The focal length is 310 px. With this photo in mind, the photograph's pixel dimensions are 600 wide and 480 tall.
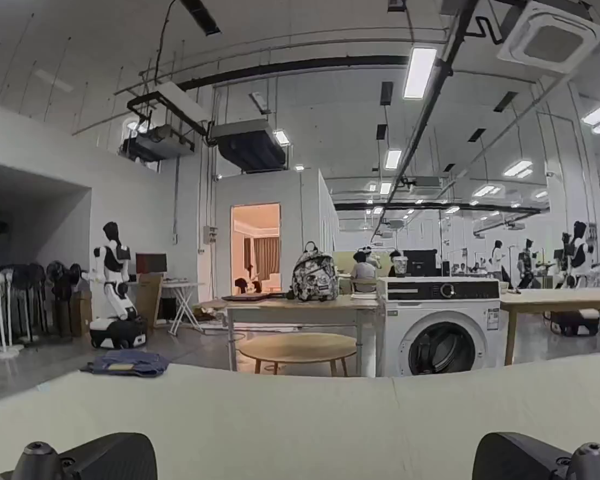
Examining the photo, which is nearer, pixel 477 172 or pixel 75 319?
pixel 75 319

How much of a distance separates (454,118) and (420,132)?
117.10 inches

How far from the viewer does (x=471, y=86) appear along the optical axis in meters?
6.246

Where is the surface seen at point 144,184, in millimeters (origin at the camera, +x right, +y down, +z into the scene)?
(-3084, -1184, 5677)

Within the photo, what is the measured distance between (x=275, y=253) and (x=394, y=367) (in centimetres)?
564.8

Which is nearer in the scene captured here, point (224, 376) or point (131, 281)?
point (224, 376)

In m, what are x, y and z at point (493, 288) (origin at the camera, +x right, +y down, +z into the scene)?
(0.947, 0.211, 1.307)

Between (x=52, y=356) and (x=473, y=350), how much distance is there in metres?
4.046

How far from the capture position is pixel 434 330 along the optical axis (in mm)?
1380

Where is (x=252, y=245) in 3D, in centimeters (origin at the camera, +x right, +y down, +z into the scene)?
(-109.7, 12.6, 710.5)

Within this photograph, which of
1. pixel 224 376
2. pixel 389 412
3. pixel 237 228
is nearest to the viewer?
pixel 389 412

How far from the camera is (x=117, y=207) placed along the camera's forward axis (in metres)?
4.894

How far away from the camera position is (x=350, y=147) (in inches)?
358.50

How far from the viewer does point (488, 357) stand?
1278mm

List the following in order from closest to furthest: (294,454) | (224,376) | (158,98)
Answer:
(294,454) → (224,376) → (158,98)

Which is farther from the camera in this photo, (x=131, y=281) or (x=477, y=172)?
(x=477, y=172)

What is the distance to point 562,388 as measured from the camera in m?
0.584

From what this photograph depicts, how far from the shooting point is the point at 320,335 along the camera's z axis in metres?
2.017

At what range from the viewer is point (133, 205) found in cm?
534.9

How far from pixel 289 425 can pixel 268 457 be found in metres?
0.134

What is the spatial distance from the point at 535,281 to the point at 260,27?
740.9cm

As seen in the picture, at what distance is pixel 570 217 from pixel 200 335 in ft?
24.360

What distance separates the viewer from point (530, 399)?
0.568 m
